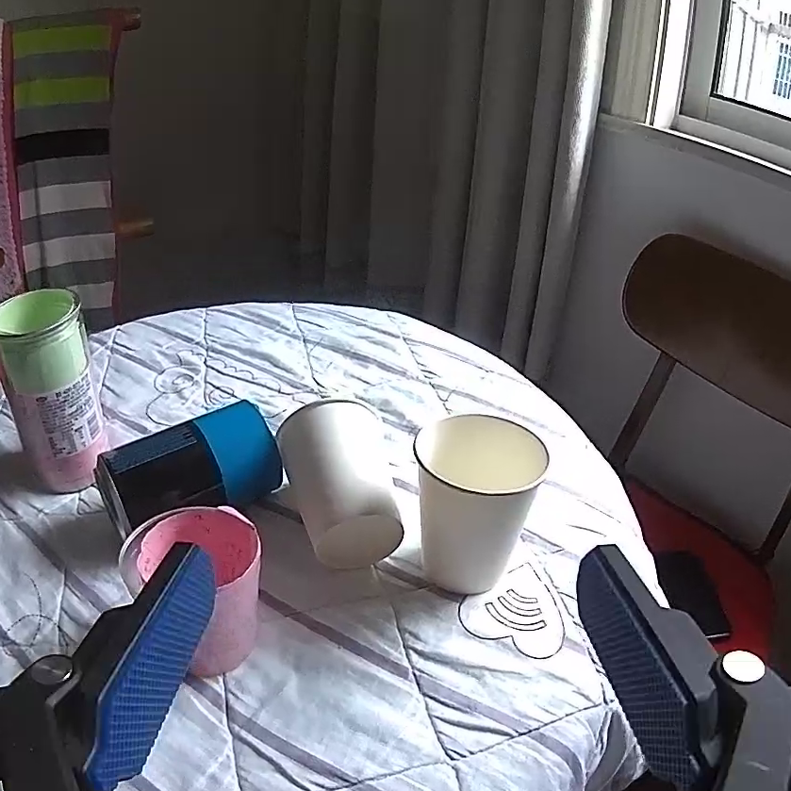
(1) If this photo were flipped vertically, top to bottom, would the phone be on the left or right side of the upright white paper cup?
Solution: Right
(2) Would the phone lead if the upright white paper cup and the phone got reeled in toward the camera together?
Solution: No
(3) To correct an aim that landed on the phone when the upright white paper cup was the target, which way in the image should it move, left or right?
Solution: Left
